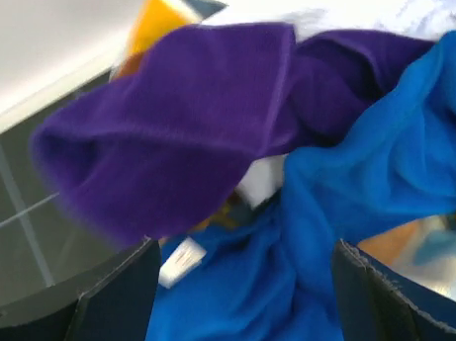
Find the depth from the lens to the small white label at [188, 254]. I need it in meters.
0.222 m
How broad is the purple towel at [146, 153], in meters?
0.084 m
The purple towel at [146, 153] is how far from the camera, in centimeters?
20.9 cm
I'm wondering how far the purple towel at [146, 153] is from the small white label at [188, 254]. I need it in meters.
0.061 m
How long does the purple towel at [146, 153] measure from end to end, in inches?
7.8 in
